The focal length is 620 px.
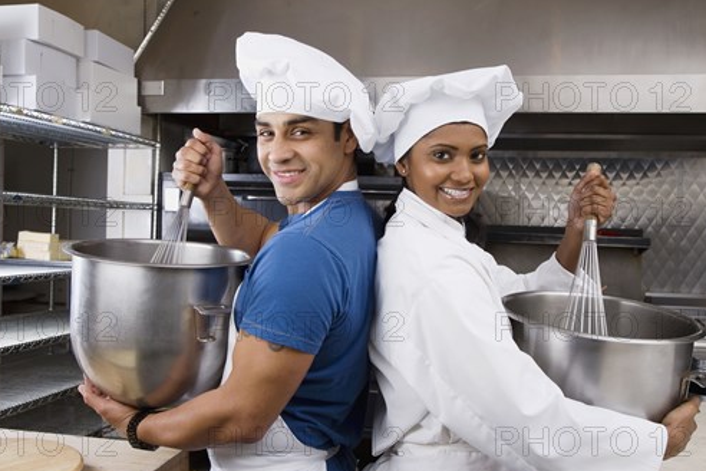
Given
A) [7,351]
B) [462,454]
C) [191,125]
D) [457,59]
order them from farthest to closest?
[191,125] → [457,59] → [7,351] → [462,454]

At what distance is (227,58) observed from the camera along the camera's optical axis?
3.10m

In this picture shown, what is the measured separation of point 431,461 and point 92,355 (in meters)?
0.57

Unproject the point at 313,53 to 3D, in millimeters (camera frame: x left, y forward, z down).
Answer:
(70, 1115, -322)

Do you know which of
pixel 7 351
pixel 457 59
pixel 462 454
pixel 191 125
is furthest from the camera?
pixel 191 125

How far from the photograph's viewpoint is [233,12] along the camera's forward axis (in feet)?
10.5

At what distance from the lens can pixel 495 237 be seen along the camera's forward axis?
3236 mm

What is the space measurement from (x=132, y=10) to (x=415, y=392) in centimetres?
297

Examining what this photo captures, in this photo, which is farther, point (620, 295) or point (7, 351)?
point (620, 295)

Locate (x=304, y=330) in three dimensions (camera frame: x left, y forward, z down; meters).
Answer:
(0.07, 0.91, 0.14)

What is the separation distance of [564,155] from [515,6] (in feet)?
3.04

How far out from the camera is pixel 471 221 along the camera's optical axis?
3220 millimetres

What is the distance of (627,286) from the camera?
3.14 meters

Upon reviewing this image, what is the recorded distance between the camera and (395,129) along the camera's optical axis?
1.14 m

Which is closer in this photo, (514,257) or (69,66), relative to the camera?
(69,66)

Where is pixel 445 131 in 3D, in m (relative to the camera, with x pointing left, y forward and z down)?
(-0.16, 1.07, -0.18)

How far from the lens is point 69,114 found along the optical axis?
8.58 ft

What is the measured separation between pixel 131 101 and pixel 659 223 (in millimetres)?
2843

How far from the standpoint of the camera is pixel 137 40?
10.8ft

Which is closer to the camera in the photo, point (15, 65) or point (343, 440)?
point (343, 440)

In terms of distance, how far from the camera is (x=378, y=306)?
1.07 metres

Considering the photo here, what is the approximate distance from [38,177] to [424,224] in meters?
4.87

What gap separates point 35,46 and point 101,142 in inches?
30.4
